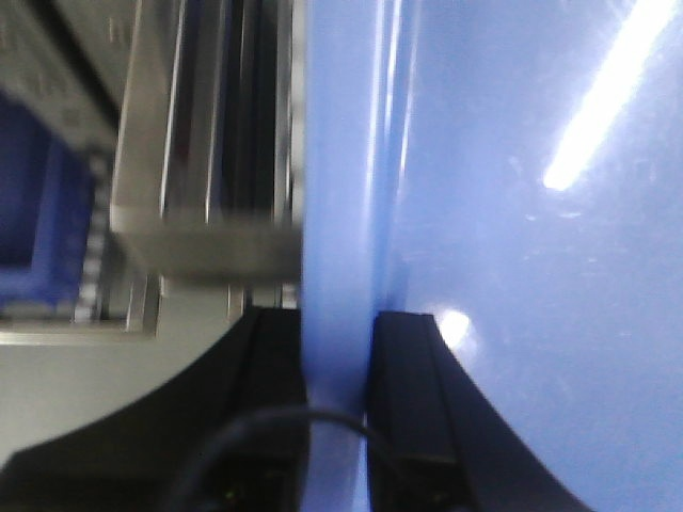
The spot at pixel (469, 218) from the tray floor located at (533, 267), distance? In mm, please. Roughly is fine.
22 millimeters

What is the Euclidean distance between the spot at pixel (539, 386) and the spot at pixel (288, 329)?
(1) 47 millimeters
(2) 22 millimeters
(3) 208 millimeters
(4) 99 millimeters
(4)

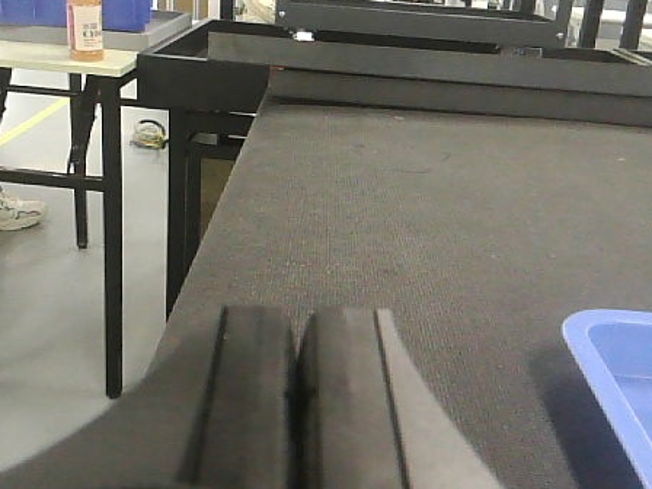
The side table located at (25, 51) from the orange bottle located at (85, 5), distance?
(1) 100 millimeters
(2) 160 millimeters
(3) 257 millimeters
(2)

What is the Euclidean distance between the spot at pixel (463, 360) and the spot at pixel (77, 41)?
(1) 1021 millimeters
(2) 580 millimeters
(1)

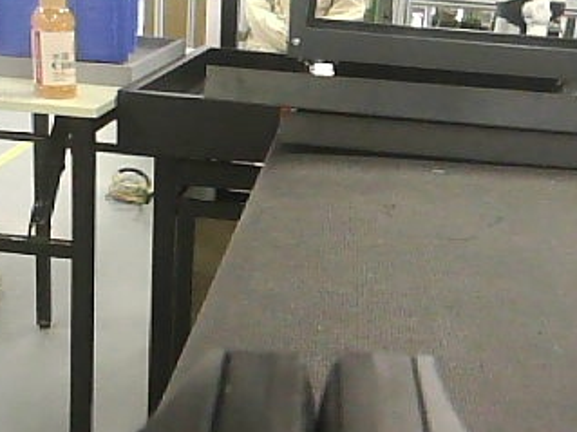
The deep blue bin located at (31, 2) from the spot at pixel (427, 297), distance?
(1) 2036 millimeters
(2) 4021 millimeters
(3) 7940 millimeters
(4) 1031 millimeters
(4)

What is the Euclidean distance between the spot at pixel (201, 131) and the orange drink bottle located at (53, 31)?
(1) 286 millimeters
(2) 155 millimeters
(1)

